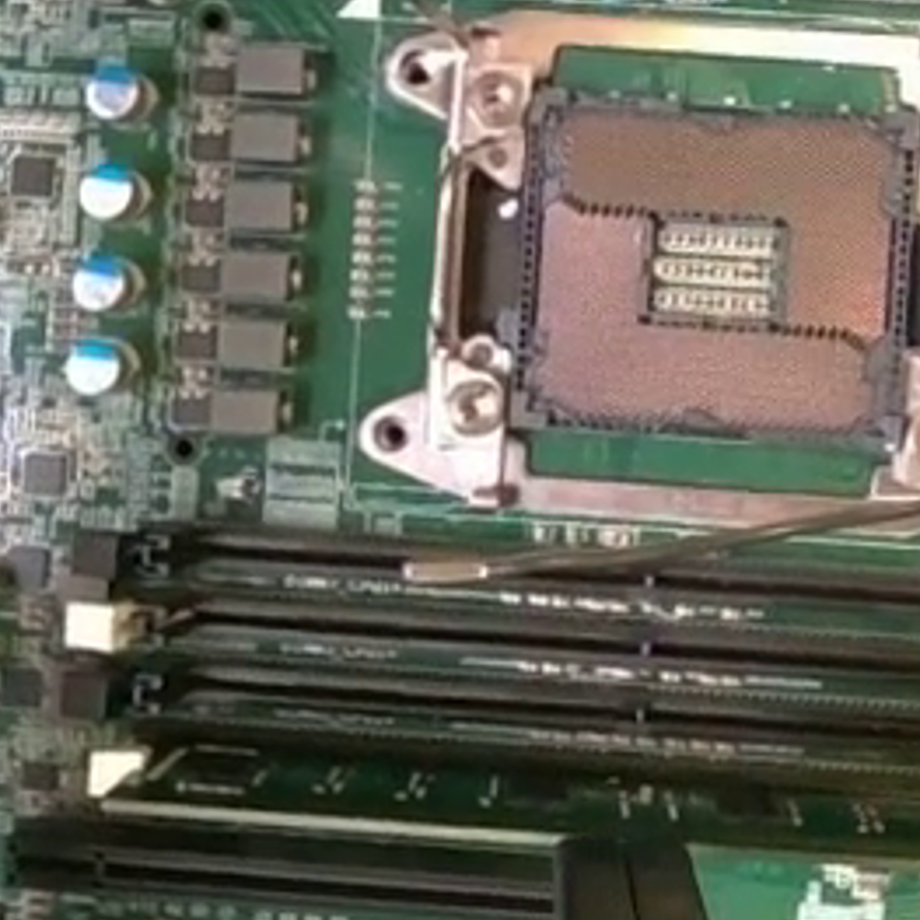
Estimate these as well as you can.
Q1. Can I get the width of the CPU socket?
A1. 2 inches.

